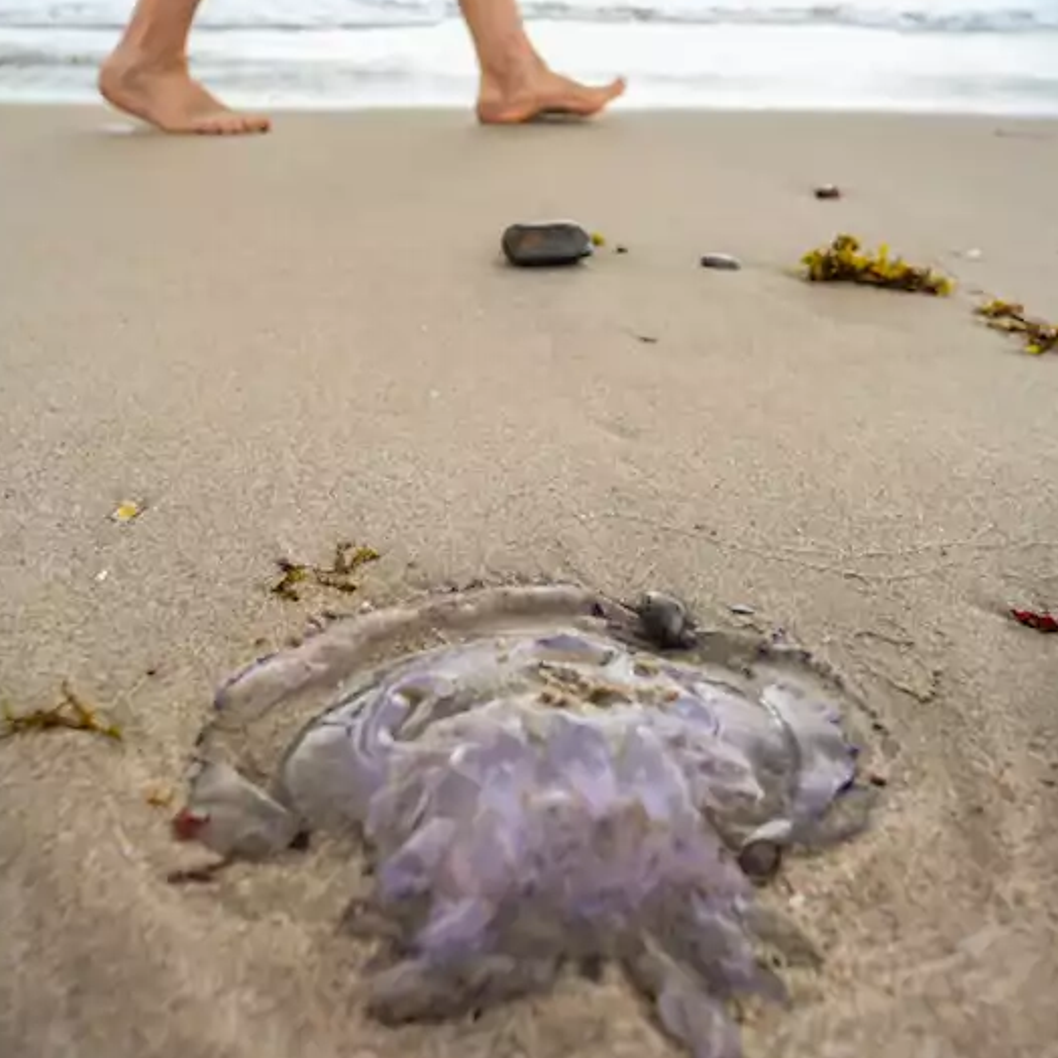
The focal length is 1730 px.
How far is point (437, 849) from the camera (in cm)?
68.2
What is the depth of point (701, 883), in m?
0.681
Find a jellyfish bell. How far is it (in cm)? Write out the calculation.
Location: (542, 798)
Edges: (196, 752), (857, 828)
Apparent size = √((857 − 196)² + (828 − 752)²) = 665 px
Physical size ≈ 27.5 cm
Depth = focal length × physical size ÷ apparent size = 1730 × 27.5 ÷ 665 = 71.5 cm
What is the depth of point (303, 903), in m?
0.684
